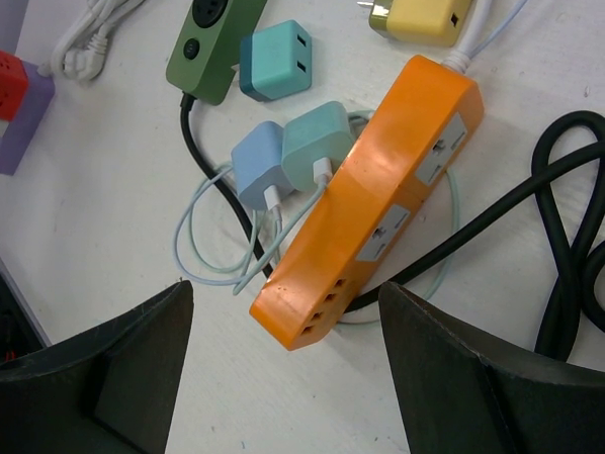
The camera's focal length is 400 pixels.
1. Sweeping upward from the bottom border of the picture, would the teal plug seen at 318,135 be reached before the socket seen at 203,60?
yes
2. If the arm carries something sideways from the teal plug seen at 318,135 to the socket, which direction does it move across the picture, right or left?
left
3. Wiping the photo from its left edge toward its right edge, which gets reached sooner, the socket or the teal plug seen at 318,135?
the socket
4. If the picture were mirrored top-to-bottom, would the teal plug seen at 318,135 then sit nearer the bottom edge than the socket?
no
